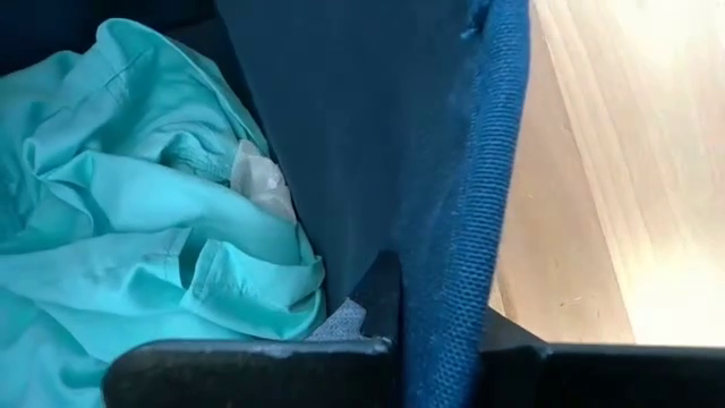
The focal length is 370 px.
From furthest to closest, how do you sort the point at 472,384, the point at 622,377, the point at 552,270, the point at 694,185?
1. the point at 552,270
2. the point at 694,185
3. the point at 472,384
4. the point at 622,377

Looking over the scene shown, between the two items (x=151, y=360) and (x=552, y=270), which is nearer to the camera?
(x=151, y=360)

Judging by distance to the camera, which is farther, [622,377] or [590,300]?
[590,300]

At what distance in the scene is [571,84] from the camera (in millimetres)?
137

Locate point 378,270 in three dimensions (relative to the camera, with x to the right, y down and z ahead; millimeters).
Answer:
(3, 15, 91)

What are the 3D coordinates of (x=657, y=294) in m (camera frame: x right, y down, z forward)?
(0.109, 0.032, 0.135)

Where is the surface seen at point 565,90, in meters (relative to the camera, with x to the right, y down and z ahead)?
(0.076, -0.045, 0.139)

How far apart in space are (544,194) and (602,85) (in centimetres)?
4.5

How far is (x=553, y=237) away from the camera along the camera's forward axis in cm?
15.3

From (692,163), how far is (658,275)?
4.2 cm

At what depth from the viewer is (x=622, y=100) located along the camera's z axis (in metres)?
0.129

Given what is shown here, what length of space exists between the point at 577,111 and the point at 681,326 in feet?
0.289

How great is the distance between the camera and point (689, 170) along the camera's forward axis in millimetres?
121

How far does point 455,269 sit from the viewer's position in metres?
0.065

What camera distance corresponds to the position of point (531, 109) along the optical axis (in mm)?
147

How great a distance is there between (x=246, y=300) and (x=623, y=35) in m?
0.197

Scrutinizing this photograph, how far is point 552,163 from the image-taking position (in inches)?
5.79

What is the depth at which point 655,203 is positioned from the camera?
129 mm

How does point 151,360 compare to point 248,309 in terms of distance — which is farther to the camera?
point 248,309

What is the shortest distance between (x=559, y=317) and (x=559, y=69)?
0.340ft

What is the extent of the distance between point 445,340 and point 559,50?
126 mm

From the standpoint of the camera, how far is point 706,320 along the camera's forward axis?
128 mm

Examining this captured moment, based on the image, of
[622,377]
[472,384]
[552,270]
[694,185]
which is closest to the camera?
[622,377]
